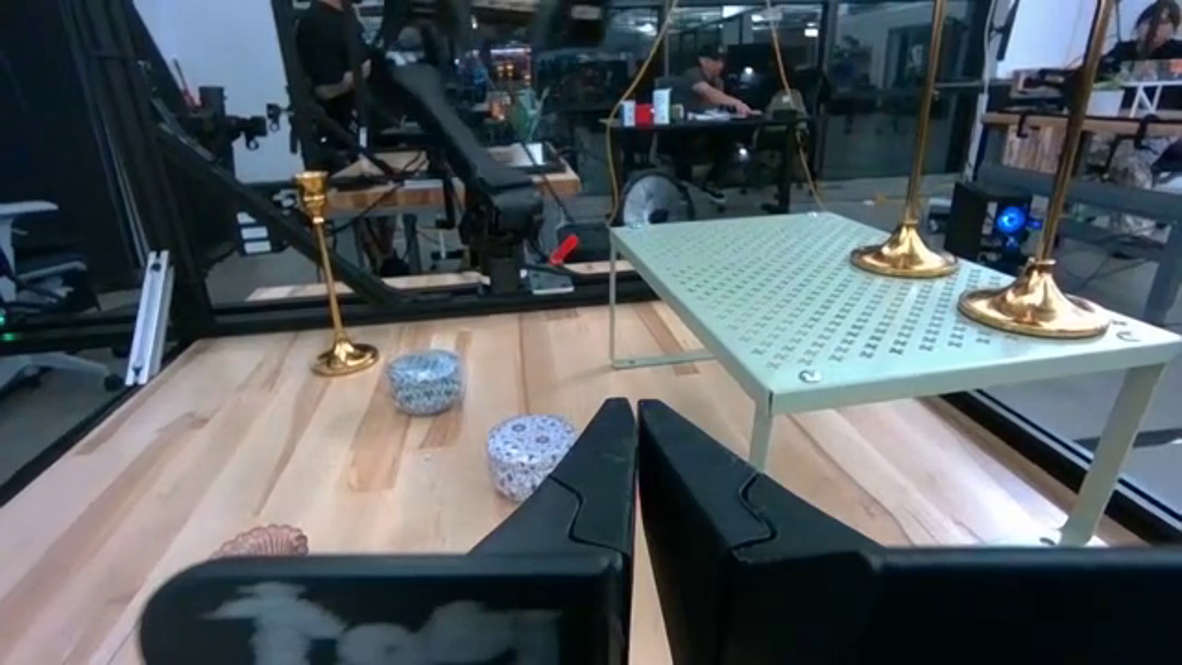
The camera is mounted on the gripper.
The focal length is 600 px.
- I need the width of the blue patterned holder seen at (425, 372).
A) 2.0 cm
B) 3.4 cm
C) 5.9 cm
- C
- Which is more close to camera, the slender gold candlestick seen at (346, 359) or the blue patterned holder seen at (425, 372)?
A) the blue patterned holder
B) the slender gold candlestick
- A
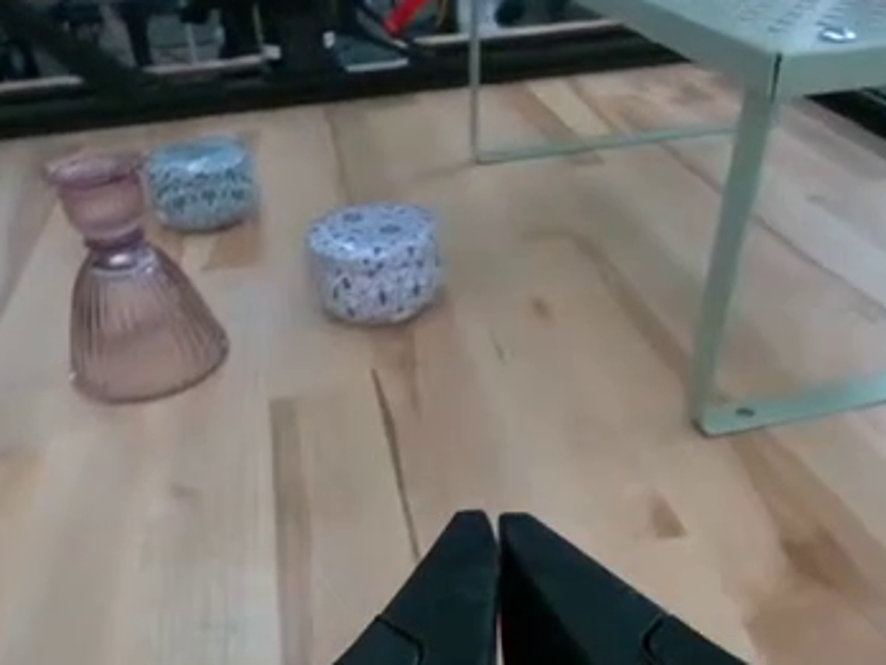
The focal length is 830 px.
- I need the width of the round purple-patterned candle stick holder seen at (375, 253).
A) 11.2 cm
B) 5.8 cm
C) 3.0 cm
D) 21.7 cm
- B
